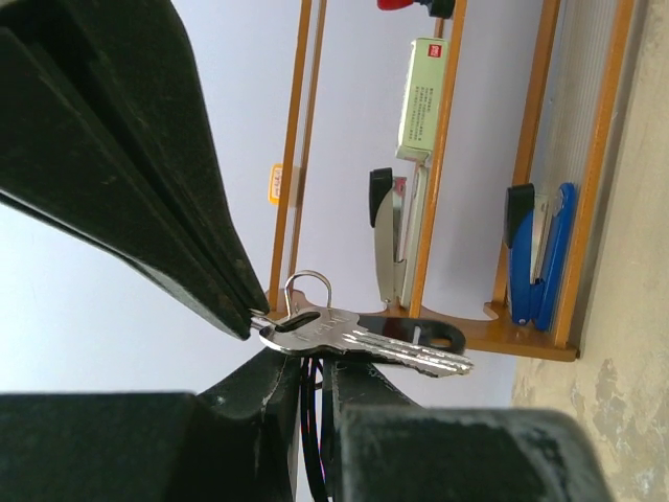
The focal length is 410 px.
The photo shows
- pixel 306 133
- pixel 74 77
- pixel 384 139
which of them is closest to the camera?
pixel 74 77

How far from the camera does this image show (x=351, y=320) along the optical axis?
0.380ft

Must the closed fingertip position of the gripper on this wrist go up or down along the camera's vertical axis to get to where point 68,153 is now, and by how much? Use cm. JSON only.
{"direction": "up", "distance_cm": 4.2}

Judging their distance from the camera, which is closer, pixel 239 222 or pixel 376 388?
pixel 376 388

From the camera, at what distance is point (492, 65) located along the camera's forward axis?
538 millimetres

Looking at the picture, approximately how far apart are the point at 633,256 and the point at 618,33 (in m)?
0.191

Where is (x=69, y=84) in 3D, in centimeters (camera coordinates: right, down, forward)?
(-4.7, -2.9, 6.9)

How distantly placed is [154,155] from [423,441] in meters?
0.074

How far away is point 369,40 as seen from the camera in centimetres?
55.5

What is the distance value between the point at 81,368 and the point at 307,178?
431mm

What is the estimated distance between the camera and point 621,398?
308 millimetres

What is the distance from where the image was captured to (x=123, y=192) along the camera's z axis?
0.255 feet

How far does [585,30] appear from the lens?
430 mm

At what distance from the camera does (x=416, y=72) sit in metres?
0.400

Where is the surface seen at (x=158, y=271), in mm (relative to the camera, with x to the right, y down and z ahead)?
(-39, 4, 86)

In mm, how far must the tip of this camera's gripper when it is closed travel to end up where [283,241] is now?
230

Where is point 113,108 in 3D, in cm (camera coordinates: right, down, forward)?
(-4.2, -2.7, 7.5)

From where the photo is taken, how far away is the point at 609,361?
32.8 cm

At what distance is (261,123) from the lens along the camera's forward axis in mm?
568

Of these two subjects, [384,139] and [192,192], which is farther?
[384,139]

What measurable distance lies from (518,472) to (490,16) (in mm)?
632

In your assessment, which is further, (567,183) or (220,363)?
(220,363)

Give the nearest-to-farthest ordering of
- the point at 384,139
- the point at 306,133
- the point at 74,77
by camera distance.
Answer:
the point at 74,77, the point at 306,133, the point at 384,139

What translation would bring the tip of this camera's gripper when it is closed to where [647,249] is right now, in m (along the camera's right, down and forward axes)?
(0.239, -0.029, 0.153)

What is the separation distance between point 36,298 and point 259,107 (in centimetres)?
42.6

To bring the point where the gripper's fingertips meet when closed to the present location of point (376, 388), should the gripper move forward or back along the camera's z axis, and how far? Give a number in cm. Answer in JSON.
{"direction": "back", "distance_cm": 6.6}

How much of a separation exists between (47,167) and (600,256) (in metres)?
0.406
